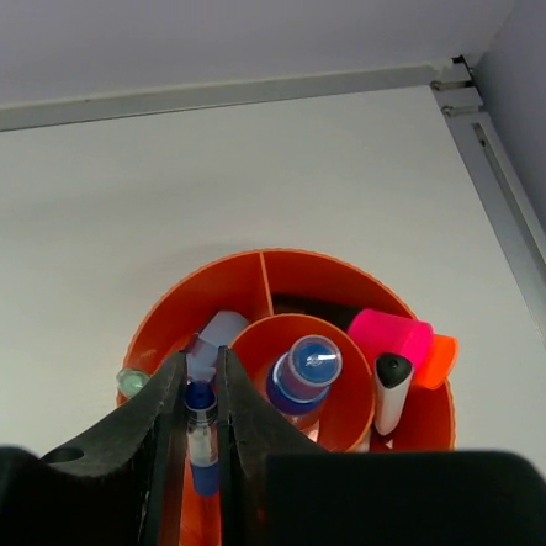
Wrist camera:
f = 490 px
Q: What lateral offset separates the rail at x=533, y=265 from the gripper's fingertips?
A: 9.5 in to the right.
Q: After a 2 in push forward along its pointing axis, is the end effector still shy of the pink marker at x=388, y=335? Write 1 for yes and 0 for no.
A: 0
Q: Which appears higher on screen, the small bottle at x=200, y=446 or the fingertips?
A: The fingertips are higher in the frame.
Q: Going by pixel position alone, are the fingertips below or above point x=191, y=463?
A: The fingertips appear above point x=191, y=463 in the picture.
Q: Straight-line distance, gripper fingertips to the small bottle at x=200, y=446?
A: The gap is 1.0 in.
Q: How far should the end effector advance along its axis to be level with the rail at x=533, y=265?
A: 6.7 in in the pointing direction.
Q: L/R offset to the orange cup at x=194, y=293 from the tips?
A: Approximately 0.3 in to the left.
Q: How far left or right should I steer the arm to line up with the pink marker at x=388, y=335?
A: It's 3.0 in to the right.
